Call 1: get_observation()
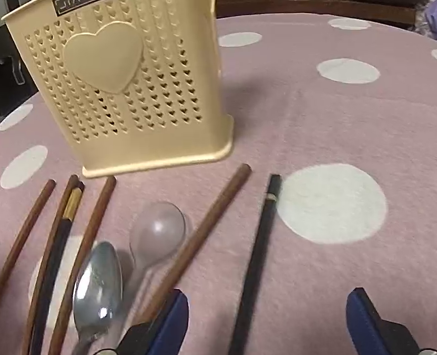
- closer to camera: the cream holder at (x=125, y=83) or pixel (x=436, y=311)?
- Pixel (x=436, y=311), by the look of it.
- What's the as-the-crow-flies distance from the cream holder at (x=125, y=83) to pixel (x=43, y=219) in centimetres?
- I'd say 13.2 cm.
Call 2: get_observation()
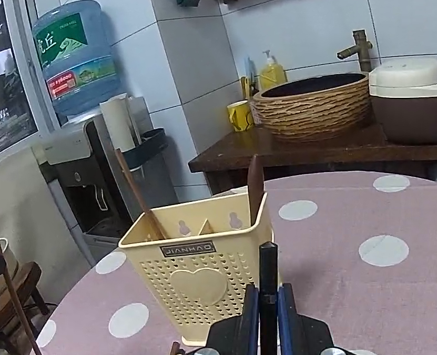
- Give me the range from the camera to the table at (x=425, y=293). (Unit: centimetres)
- Depth: 29.5 cm.
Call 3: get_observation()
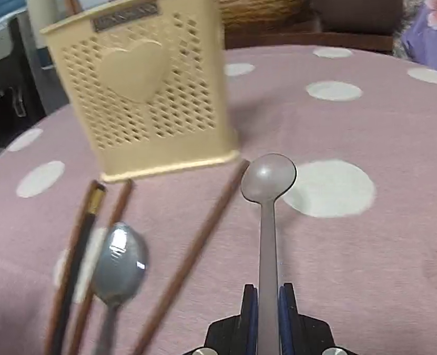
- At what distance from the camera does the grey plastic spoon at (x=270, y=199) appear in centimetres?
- Estimated at 19.0 cm.
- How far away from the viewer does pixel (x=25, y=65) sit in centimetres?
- 78.3 cm.
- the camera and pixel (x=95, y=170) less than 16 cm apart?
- no
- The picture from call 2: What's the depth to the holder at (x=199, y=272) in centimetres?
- It's roughly 28.8 cm from the lens.
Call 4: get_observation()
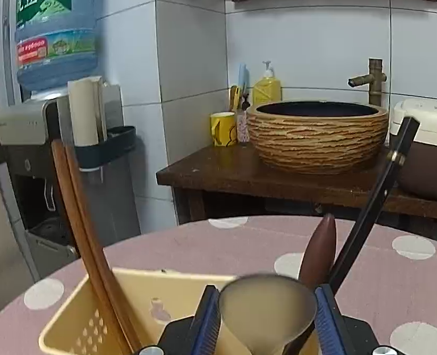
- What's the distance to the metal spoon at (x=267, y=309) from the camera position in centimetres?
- Looks like 11.1 cm.
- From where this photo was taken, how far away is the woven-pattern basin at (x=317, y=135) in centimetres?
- 68.4 cm, roughly.
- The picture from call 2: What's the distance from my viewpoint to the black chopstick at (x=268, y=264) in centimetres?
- 11.4 cm from the camera.
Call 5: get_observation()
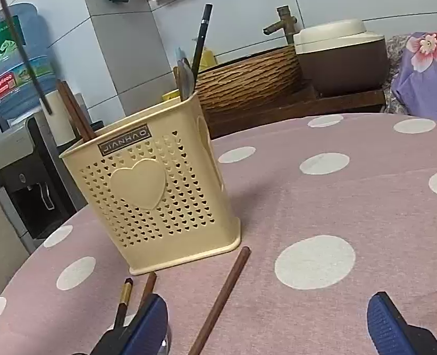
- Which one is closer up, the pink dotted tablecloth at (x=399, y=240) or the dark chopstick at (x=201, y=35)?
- Closer: the pink dotted tablecloth
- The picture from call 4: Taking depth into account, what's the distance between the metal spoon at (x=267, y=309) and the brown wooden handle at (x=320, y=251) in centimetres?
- Around 4.6 cm, point to point.
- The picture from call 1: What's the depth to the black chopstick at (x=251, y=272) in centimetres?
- The camera is 16.8 cm from the black chopstick at (x=251, y=272).
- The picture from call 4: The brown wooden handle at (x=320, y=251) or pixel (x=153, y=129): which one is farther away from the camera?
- That would be pixel (x=153, y=129).
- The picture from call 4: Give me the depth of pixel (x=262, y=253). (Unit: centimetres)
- Depth: 45.9 cm.
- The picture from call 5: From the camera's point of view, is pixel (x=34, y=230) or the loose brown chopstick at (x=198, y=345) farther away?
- Pixel (x=34, y=230), I'd say.
